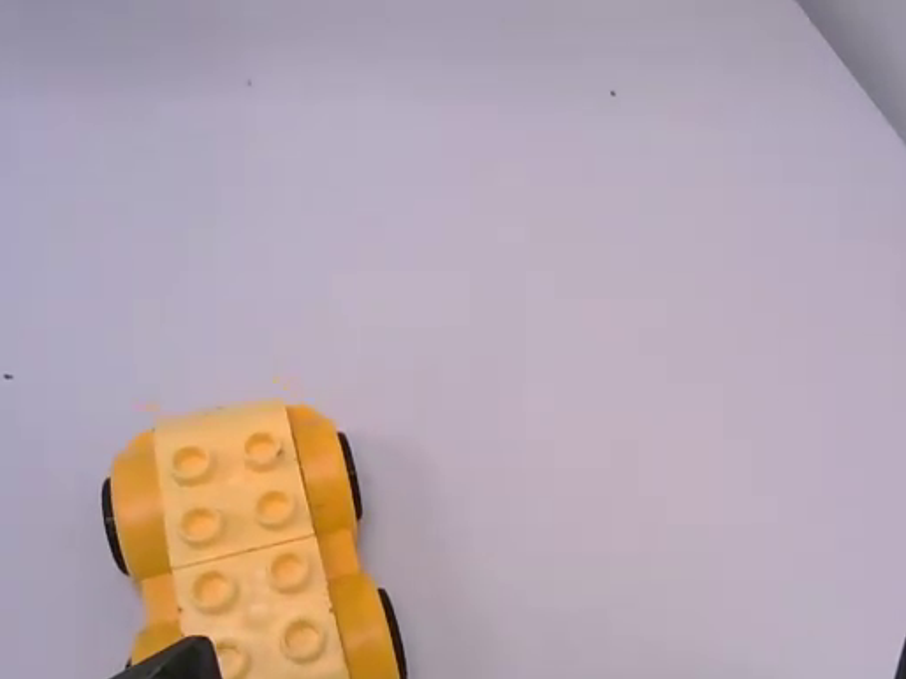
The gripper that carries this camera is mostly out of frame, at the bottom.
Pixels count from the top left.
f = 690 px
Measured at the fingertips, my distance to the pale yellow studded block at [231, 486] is 10.6 cm.
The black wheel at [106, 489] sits 13.6 cm from the gripper's fingertips.
